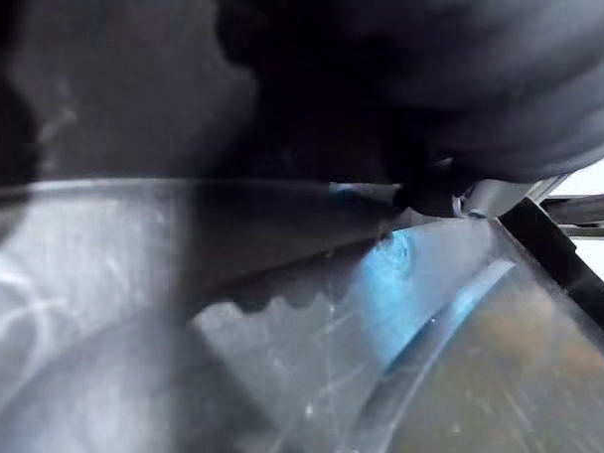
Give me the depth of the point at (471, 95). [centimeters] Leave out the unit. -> 7.1
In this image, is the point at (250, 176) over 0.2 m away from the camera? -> no
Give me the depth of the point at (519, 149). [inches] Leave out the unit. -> 3.3
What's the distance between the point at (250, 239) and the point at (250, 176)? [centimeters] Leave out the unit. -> 1.9
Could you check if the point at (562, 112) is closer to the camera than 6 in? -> yes
